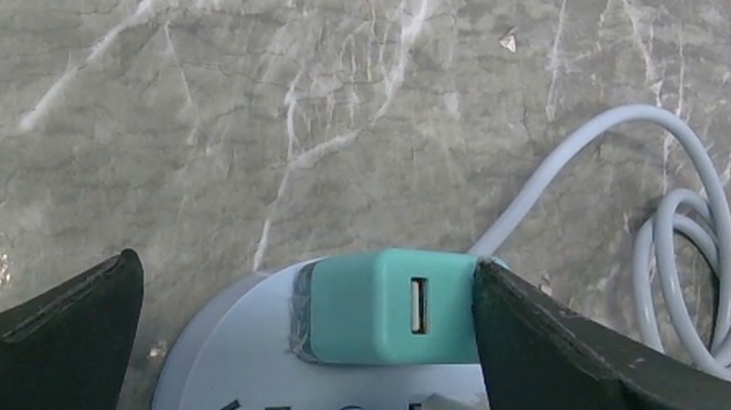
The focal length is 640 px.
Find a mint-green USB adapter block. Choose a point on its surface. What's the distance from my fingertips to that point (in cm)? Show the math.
Where the fingertips would meet: at (305, 271), depth: about 14.9 cm
Mint-green USB adapter block: at (393, 306), depth: about 13.6 cm
Ahead = object depth - fingertip depth = 13.6 - 14.9 = -1.3 cm
Right of the fingertips: about 1.9 cm
Down from the fingertips: about 0.6 cm
Straight-line distance = sqrt(ahead^2 + right^2 + down^2) = sqrt((-1.3)^2 + 1.9^2 + 0.6^2) = 2.4 cm
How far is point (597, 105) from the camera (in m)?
0.296
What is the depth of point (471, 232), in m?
0.248
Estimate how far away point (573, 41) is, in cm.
29.7
